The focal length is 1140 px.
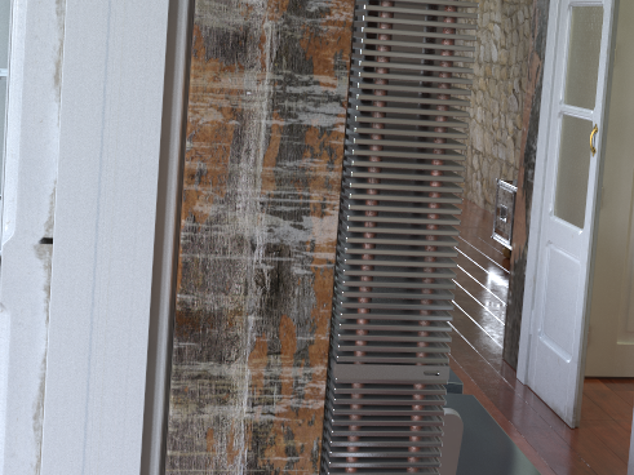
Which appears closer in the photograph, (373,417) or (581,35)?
(373,417)

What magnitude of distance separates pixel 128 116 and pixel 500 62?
334 inches

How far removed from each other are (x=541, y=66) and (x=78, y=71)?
393cm

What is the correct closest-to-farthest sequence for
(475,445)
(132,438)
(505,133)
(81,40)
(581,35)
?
(81,40) → (132,438) → (475,445) → (581,35) → (505,133)

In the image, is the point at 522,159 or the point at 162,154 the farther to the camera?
the point at 522,159

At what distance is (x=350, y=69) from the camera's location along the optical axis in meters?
1.09

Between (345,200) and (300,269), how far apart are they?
0.08 metres

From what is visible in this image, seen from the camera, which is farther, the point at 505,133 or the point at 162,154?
the point at 505,133

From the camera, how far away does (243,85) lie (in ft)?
3.54

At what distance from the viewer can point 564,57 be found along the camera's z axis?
4484 millimetres

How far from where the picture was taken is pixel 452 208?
3.65 feet

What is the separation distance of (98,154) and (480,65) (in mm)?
9013

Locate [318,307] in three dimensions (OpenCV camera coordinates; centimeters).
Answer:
(0, 7, 113)

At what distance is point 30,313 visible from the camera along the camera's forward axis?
111 cm

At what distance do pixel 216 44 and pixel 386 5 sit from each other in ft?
0.54

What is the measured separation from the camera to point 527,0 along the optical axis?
8623 mm

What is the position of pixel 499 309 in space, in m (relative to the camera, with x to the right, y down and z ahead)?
(0.97, 0.38, 6.10)

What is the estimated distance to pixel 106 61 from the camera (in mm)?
1068

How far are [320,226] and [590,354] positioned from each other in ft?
13.2

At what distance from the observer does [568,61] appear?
14.6 feet

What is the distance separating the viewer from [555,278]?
4.54m

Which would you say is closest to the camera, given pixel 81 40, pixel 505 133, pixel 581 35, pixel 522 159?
pixel 81 40

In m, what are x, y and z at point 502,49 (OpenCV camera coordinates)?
(1.52, -1.53, 9.21)
